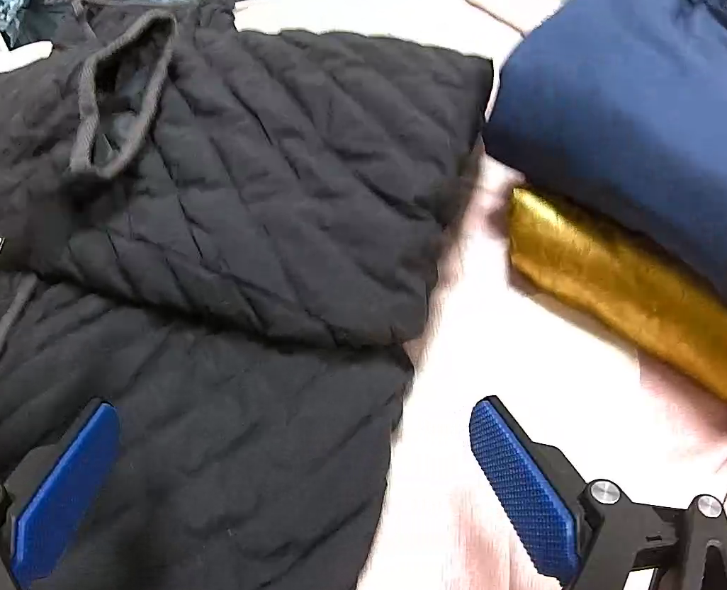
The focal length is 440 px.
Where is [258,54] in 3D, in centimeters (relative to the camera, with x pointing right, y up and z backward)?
(-5.4, 13.3, -21.0)

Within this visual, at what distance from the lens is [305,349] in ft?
0.53

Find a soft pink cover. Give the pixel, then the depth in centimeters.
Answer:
(492, 559), 13.6 centimeters

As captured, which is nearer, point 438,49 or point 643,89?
point 643,89

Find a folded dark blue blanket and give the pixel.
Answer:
[677,115]

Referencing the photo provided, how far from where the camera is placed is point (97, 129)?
7.14 inches

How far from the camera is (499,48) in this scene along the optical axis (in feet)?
1.09

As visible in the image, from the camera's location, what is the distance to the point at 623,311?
0.17 meters

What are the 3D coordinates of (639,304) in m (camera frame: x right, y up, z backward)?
(0.123, -0.006, -0.165)

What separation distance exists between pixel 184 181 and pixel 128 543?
0.15 metres

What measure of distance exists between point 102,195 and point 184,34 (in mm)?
127

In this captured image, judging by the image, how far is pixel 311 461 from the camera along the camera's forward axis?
14.1 cm

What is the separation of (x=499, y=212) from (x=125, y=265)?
190 mm

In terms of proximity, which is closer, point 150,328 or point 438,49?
point 150,328

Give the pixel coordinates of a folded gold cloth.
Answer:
(669, 312)

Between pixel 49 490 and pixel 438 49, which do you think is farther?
pixel 438 49

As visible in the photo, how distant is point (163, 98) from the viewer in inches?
7.84

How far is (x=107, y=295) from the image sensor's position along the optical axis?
17.6 cm

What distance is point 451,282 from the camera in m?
0.20

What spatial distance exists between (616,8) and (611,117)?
0.350 feet
